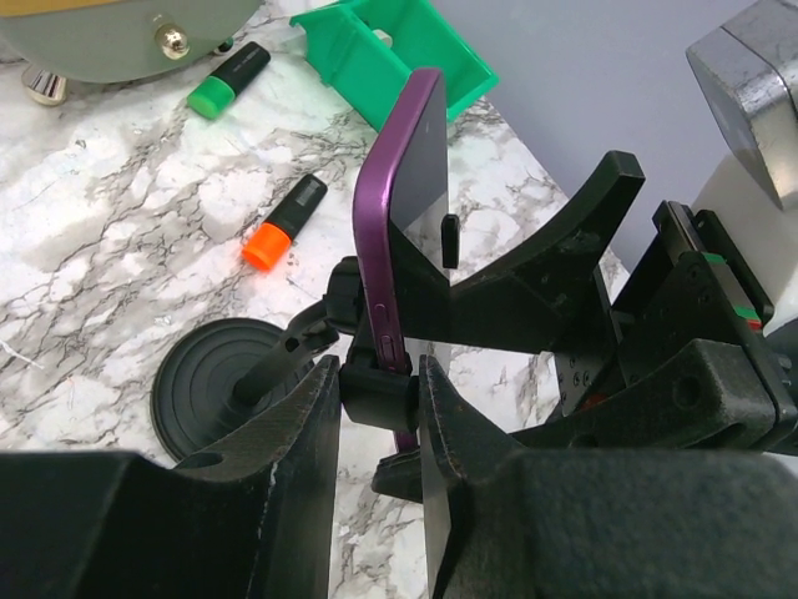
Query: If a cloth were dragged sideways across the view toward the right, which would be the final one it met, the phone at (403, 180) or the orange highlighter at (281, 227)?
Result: the phone
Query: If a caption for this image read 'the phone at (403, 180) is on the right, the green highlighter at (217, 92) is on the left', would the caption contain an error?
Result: no
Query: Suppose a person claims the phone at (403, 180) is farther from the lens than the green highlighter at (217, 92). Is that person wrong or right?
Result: wrong
